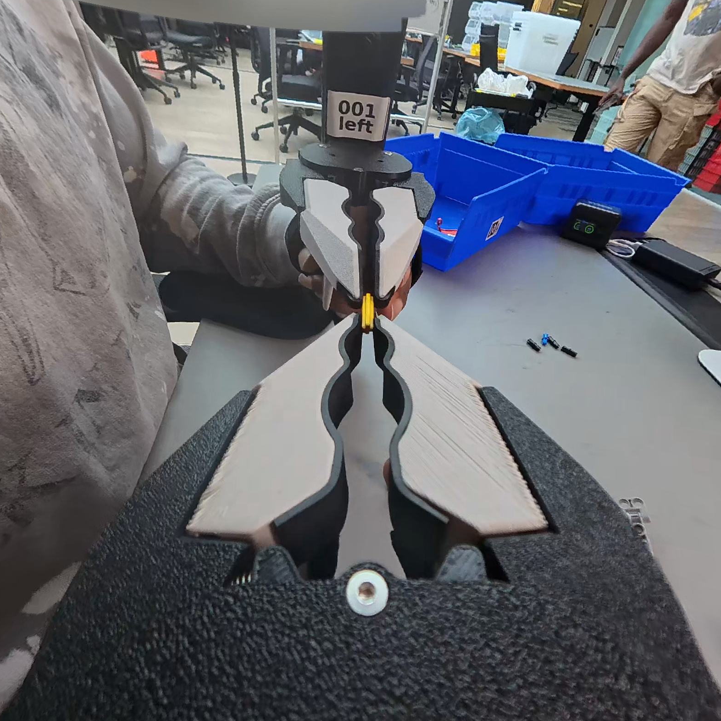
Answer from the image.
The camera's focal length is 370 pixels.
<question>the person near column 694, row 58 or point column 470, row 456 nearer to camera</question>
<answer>Point column 470, row 456</answer>
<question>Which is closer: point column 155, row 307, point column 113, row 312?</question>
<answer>Point column 113, row 312</answer>
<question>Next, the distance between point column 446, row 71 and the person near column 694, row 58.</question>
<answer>Around 151.1 inches</answer>
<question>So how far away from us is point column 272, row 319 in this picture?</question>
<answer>Around 13.9 inches</answer>
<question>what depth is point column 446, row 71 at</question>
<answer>Around 185.2 inches</answer>
